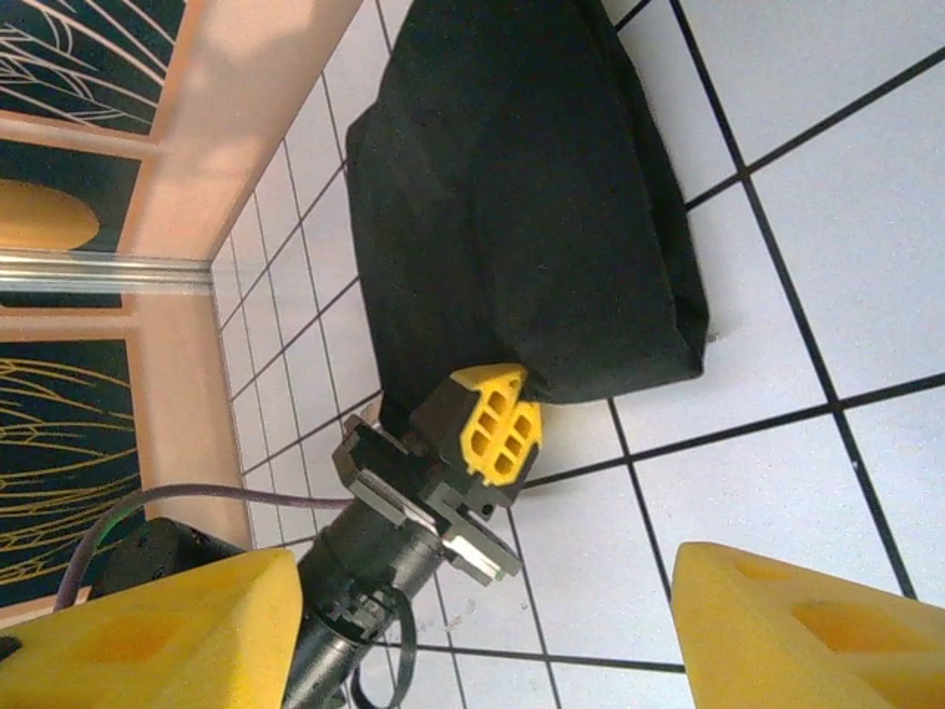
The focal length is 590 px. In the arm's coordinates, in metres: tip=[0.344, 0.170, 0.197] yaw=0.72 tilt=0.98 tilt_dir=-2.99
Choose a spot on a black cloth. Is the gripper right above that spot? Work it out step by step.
Black cloth: pixel (520, 225)
Where the gripper would land: (886, 450)
Offset right in the image ≈ -0.140 m
Offset up in the image ≈ 0.101 m
Image right, in the arm's axes = (cos(yaw), sin(yaw)) = (cos(0.72), sin(0.72)) = (0.752, 0.659)
Image up, in the arm's axes = (-sin(yaw), cos(yaw)) = (-0.659, 0.752)
Move = offset right × image right + offset up × image up = -0.140 × (0.752, 0.659) + 0.101 × (-0.659, 0.752) = (-0.172, -0.016) m
New position = tip + move = (0.344, 0.170) + (-0.172, -0.016) = (0.172, 0.154) m
Length of the move = √((-0.172)² + (-0.016)²) = 0.173 m
Lined up (within 0.02 m)? 0.173 ≥ 0.02, so no
